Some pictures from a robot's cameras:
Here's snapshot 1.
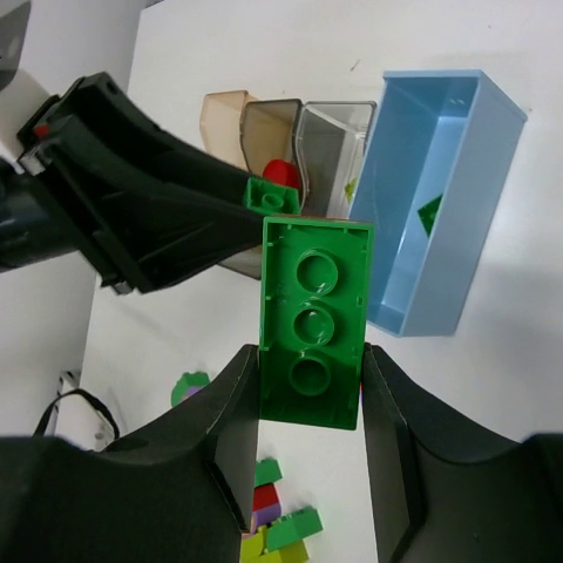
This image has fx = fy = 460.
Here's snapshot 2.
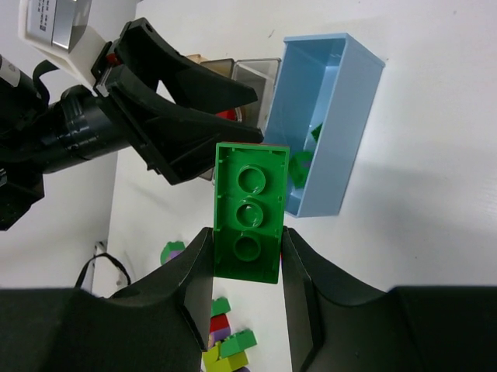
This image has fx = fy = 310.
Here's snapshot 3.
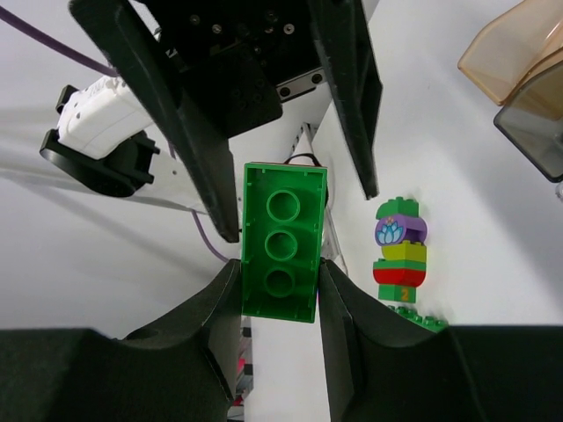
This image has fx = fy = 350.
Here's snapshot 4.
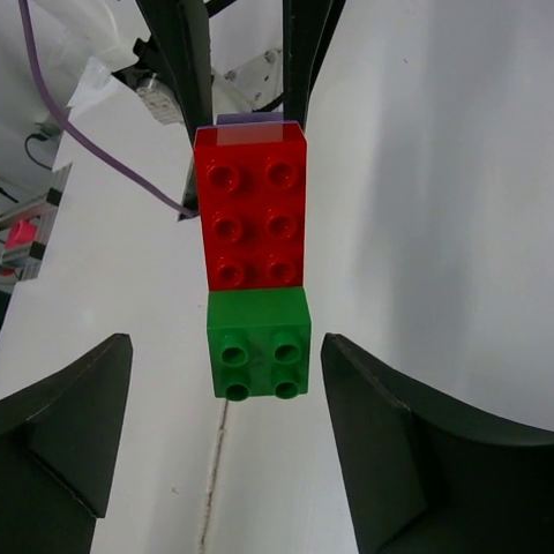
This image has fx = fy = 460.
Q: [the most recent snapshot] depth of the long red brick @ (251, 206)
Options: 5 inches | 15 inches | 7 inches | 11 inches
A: 5 inches
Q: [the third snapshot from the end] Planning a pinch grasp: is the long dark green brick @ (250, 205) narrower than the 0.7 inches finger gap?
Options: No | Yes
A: No
